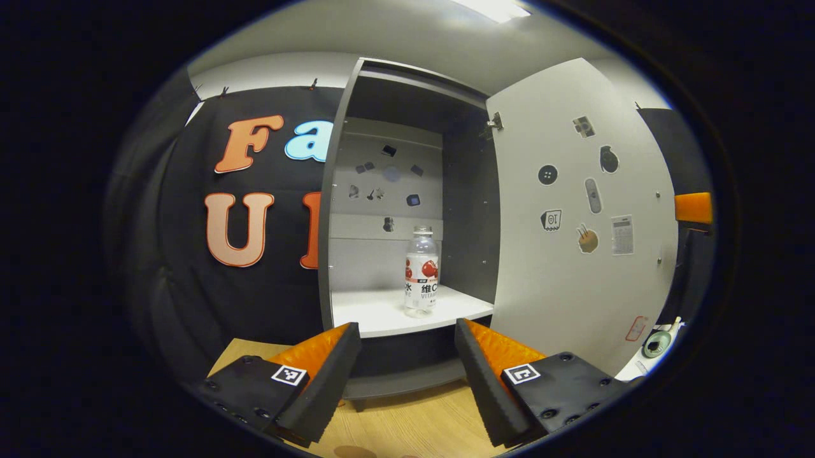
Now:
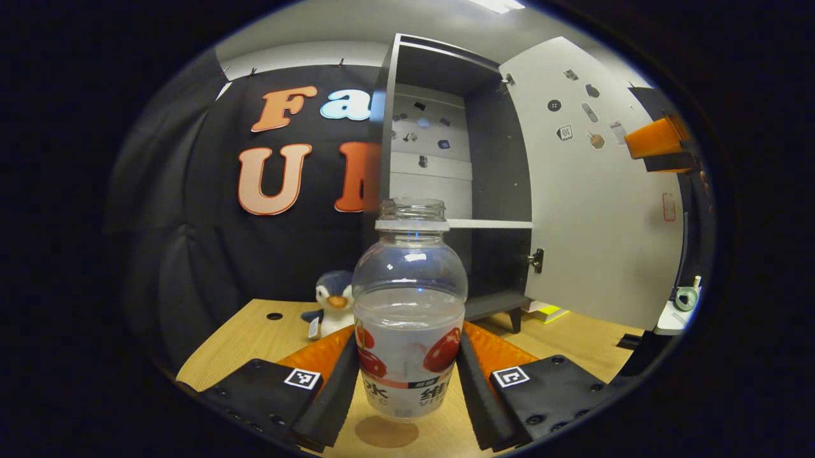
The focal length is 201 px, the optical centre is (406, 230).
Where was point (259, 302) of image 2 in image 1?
[240, 341]
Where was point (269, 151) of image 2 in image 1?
[232, 198]
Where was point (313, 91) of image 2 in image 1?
[279, 123]
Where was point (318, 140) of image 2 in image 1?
[281, 186]
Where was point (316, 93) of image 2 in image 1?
[282, 125]
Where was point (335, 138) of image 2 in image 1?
[300, 185]
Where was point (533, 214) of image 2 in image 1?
[496, 301]
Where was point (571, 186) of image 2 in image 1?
[543, 286]
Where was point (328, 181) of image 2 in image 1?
[293, 236]
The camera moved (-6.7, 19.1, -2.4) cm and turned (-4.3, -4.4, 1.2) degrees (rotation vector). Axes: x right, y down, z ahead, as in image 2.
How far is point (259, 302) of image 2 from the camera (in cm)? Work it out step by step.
Match in image 1: (240, 341)
Lens distortion: too large to triangulate
Estimated depth: about 58.1 cm
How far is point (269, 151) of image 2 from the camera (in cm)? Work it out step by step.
Match in image 1: (232, 198)
Lens distortion: too large to triangulate
Estimated depth: about 61.7 cm
